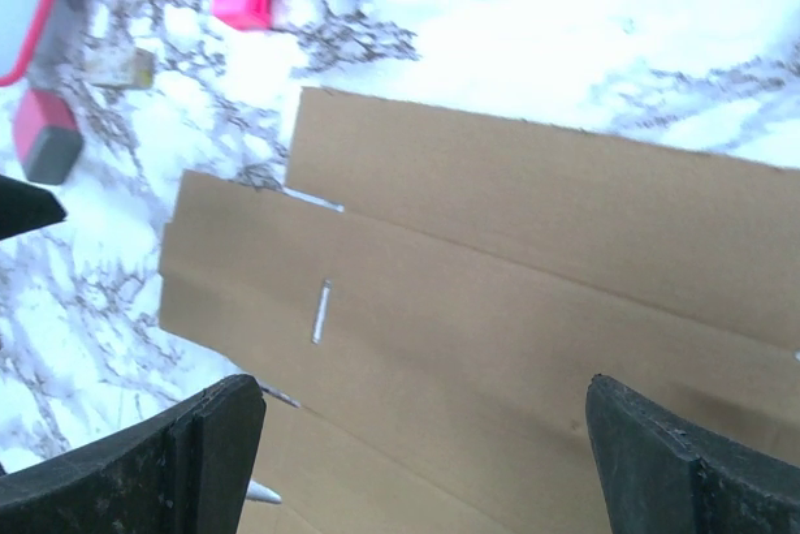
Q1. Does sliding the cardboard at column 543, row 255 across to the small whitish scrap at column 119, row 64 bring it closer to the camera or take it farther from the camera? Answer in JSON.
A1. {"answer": "farther"}

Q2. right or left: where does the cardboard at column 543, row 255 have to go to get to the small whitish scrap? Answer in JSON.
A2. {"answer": "left"}

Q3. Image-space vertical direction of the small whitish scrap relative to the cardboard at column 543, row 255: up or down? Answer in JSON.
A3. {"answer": "up"}

